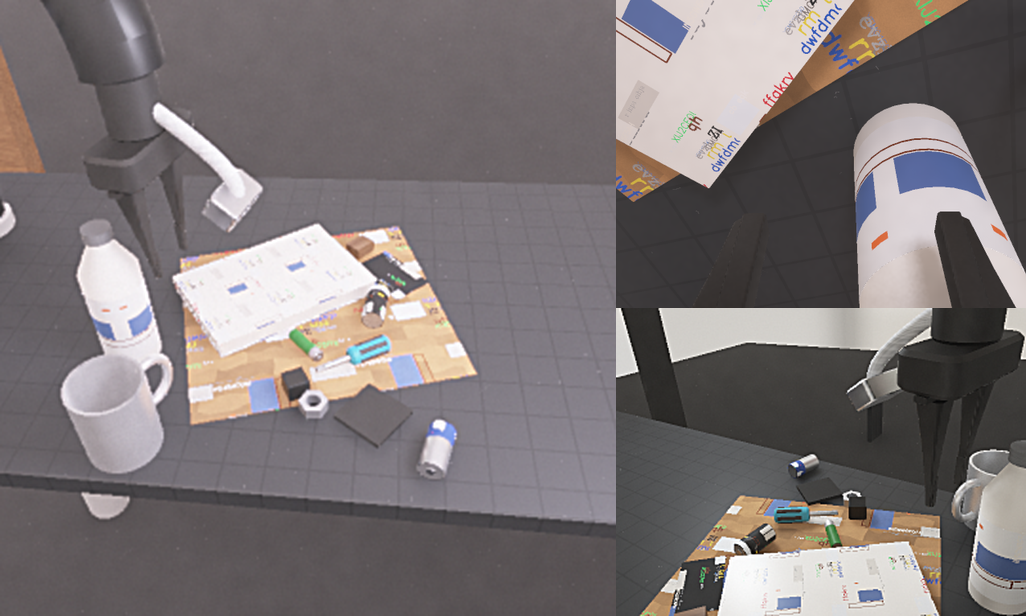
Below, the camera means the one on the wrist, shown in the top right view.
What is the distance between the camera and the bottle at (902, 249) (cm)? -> 13.6
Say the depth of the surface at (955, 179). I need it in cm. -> 16.1
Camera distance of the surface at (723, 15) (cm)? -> 17.2
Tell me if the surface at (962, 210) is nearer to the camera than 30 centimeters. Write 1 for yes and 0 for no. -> 1
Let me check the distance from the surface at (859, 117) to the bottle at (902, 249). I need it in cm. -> 10.0
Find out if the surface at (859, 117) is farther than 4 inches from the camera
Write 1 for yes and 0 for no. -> 1
